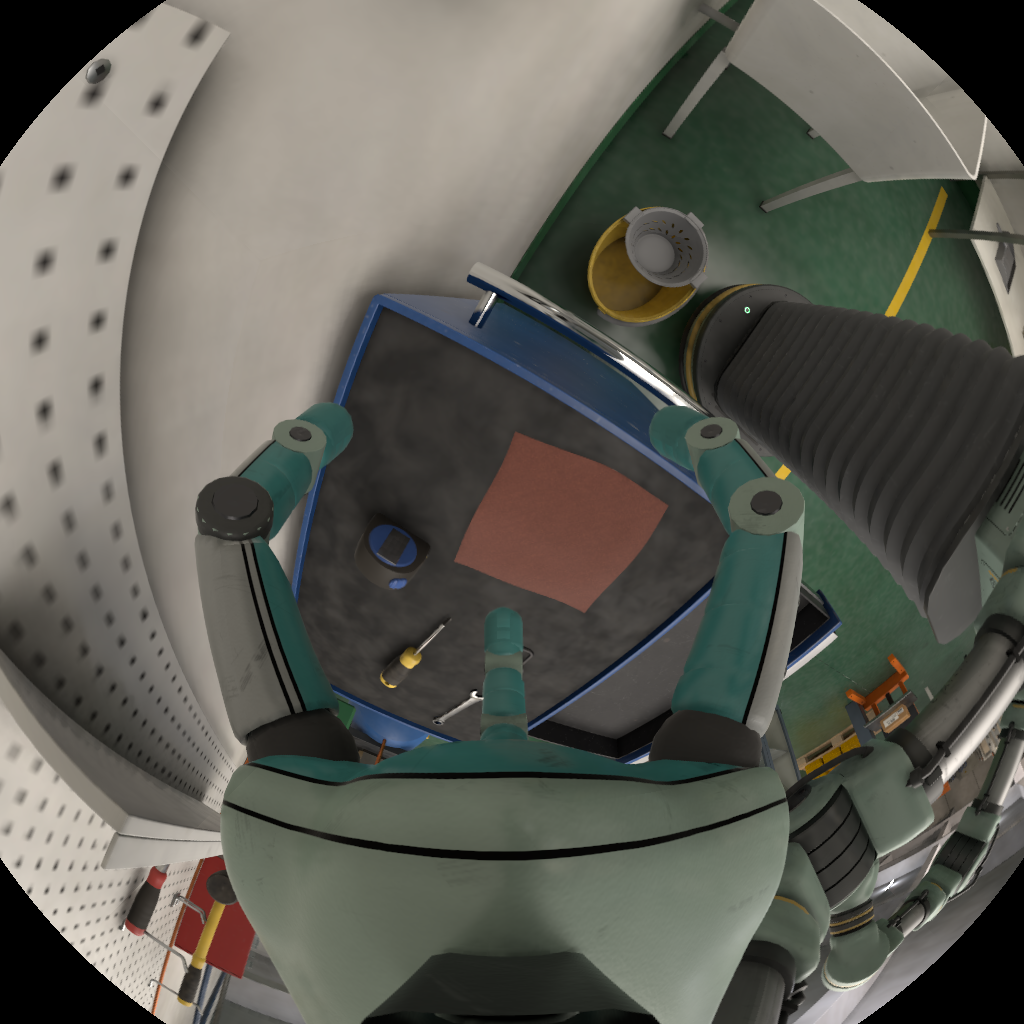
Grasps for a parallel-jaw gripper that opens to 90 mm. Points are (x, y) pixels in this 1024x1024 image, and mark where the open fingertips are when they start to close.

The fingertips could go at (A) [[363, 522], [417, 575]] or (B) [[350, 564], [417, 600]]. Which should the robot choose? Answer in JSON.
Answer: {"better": "A", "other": "misses"}

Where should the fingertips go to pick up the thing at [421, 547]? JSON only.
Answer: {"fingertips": [[353, 537], [423, 576]]}

